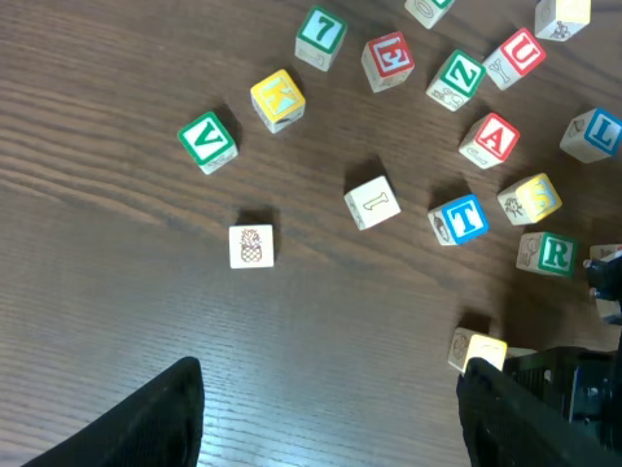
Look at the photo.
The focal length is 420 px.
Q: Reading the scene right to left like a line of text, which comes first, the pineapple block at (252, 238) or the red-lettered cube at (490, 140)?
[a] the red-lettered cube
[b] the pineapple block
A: a
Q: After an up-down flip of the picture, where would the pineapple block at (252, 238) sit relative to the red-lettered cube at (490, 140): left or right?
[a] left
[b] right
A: a
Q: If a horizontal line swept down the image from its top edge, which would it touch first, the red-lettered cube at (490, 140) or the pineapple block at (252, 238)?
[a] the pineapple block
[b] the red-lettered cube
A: b
